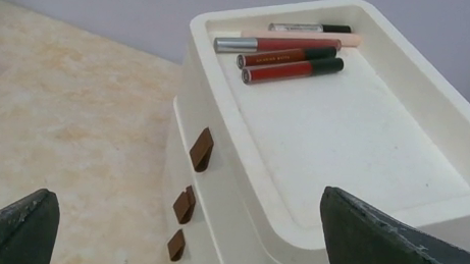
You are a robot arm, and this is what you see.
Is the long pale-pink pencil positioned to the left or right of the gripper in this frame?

right

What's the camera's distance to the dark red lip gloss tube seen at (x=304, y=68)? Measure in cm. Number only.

40.2

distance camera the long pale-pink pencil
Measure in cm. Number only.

45.9

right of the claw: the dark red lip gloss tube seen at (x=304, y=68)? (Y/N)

Y

